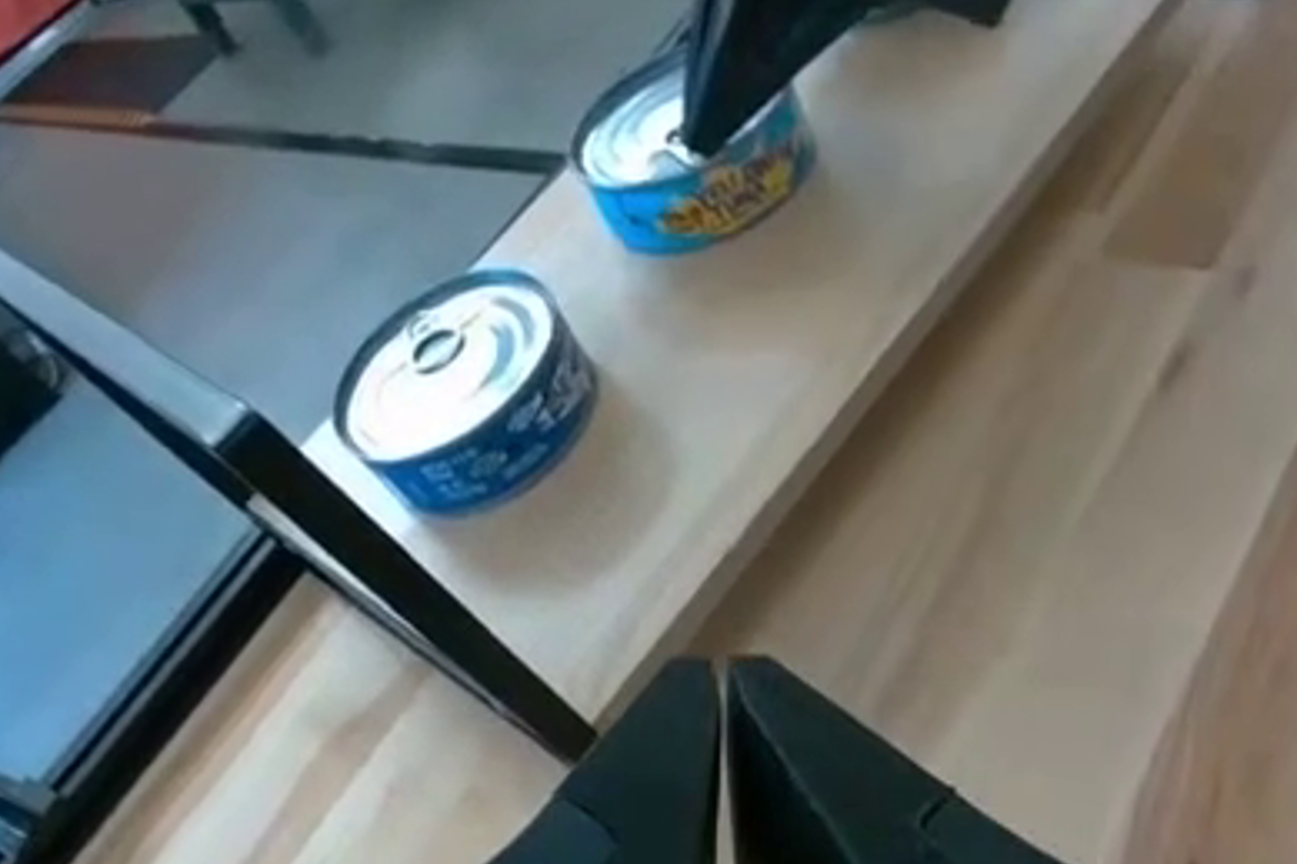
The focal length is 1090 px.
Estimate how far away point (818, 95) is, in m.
0.42
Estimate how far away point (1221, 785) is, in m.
0.26
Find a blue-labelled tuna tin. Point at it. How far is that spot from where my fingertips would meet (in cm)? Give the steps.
Where the fingertips would meet: pixel (730, 713), depth ≈ 11.0 cm
Blue-labelled tuna tin: pixel (465, 401), depth ≈ 34.6 cm
Forward = object depth - fingertip depth = 34.6 - 11.0 = 23.6 cm
Right of the fingertips ≈ -6.3 cm
Down from the fingertips ≈ -5.8 cm
Straight-line distance = √(forward² + right² + down²) = √(23.6² + (-6.3)² + (-5.8)²) = 25.1 cm
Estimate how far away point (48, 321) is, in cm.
25.3
